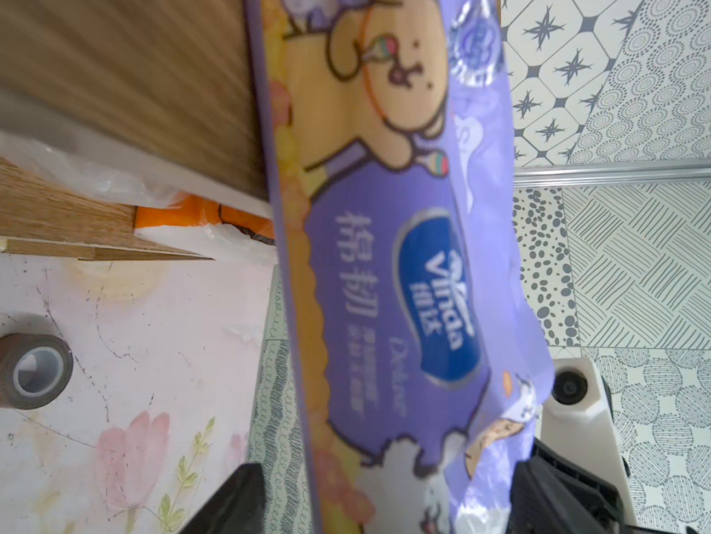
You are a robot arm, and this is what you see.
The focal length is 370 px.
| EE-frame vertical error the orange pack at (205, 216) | up 2.1 centimetres |
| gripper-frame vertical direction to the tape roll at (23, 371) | down |
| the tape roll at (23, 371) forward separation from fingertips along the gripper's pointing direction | 16.9 centimetres |
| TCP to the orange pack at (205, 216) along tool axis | 13.8 centimetres |
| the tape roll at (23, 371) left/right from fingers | left 29.4 centimetres |
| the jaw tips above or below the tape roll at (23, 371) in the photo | below |
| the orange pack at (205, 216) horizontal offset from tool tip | left 10.4 centimetres |
